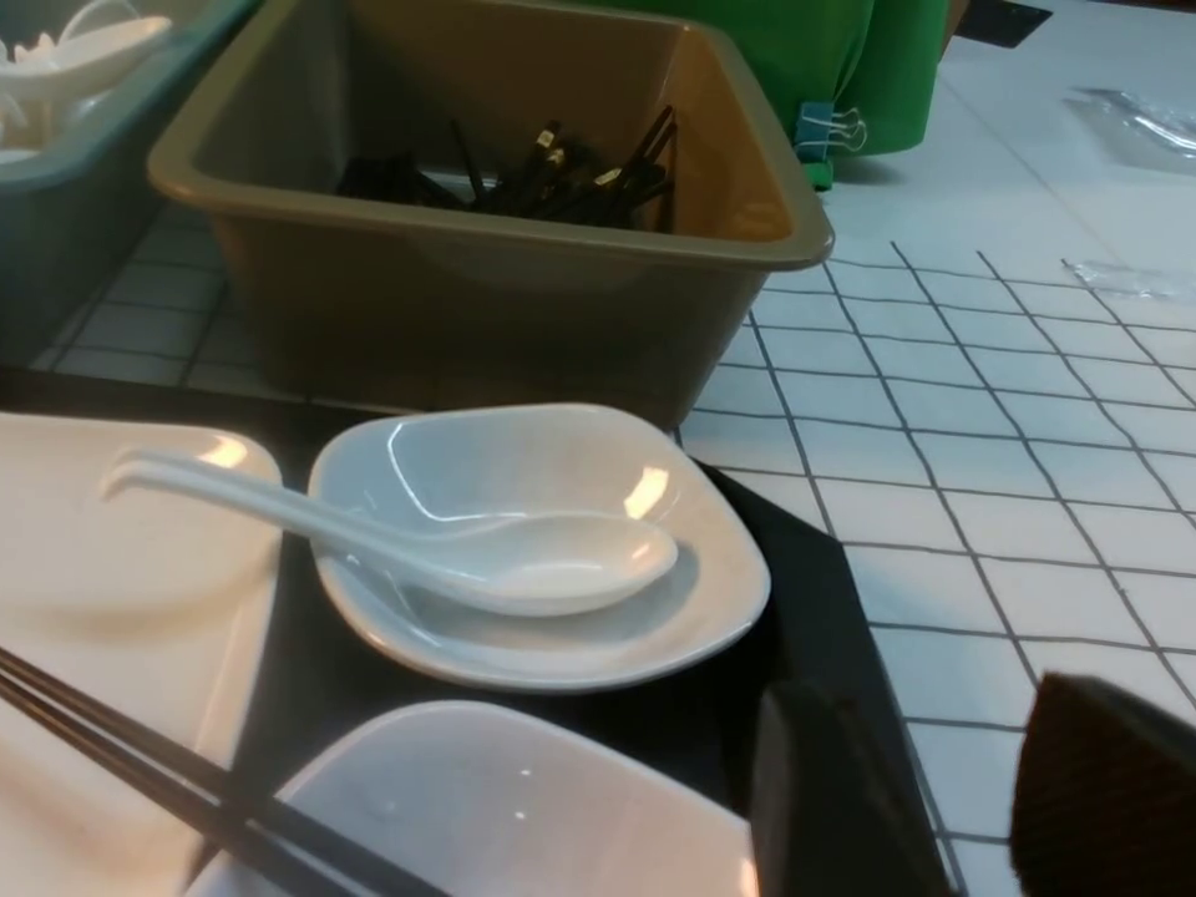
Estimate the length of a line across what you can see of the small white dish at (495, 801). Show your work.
Actual span ≈ 9.4 cm
Edges: (283, 799), (705, 799)
Span in pixels = 705 − 283 = 422 px
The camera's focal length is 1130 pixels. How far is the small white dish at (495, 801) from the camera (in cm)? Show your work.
Depth = focal length × actual span ÷ span in pixels = 1130 × 9.4 ÷ 422 = 25.2 cm
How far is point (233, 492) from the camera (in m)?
0.301
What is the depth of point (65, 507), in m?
0.346
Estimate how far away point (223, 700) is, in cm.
28.4
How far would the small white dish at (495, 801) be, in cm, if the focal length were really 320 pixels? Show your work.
Depth = focal length × actual span ÷ span in pixels = 320 × 9.4 ÷ 422 = 7.1 cm
